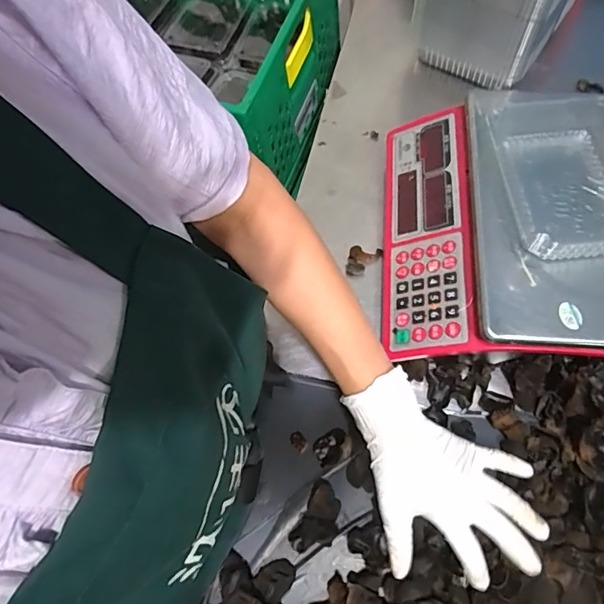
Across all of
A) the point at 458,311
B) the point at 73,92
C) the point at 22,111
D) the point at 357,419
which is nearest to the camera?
the point at 22,111

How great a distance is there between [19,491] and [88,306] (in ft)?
0.24

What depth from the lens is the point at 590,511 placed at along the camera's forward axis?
0.37m

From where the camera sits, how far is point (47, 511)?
0.20 meters

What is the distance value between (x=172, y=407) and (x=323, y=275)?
175 mm

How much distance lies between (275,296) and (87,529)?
0.22m

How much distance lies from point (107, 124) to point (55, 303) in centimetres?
8.9

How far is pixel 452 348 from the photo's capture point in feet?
1.34

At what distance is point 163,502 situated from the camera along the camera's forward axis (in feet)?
0.78

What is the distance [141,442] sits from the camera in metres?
0.21

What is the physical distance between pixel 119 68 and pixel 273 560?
1.277 ft

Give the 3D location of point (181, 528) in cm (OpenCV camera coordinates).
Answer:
(-6.4, 12.5, 26.2)

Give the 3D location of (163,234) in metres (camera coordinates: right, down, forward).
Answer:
(-0.066, -0.033, 0.234)

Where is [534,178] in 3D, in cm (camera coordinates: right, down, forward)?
(23.5, -12.5, 43.7)

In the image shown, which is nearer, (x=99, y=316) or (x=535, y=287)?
(x=99, y=316)

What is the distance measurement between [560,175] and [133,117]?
0.40 m

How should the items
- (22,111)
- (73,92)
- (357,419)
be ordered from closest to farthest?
1. (22,111)
2. (73,92)
3. (357,419)

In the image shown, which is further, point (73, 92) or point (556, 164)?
point (556, 164)

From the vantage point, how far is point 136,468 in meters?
0.21

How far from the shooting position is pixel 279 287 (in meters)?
0.37

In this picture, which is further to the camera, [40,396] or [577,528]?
[577,528]

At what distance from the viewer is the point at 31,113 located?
18.8 centimetres

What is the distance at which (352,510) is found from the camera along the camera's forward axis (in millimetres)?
415
